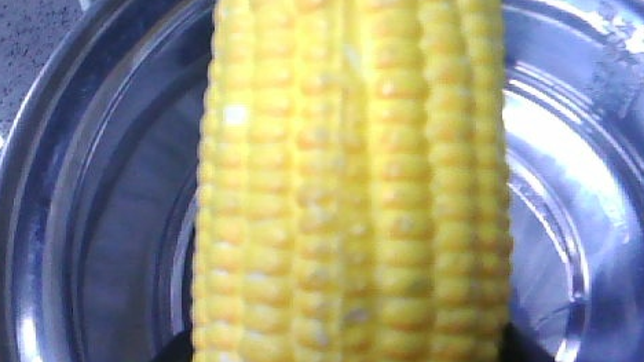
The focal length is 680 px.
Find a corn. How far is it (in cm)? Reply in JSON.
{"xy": [352, 267], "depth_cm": 8.9}
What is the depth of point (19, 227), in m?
0.199
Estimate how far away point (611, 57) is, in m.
0.224
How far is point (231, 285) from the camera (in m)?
0.091
